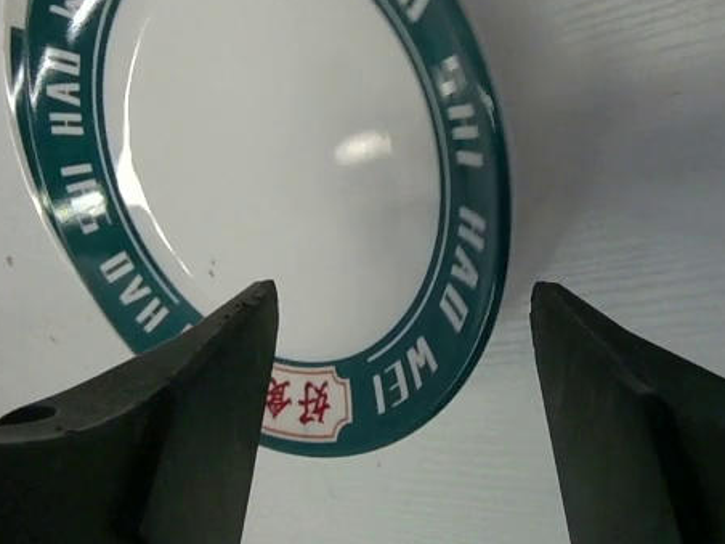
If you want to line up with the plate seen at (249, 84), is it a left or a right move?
left

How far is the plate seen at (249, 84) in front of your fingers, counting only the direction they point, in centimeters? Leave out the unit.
9.6

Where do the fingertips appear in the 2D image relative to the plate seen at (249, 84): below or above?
below

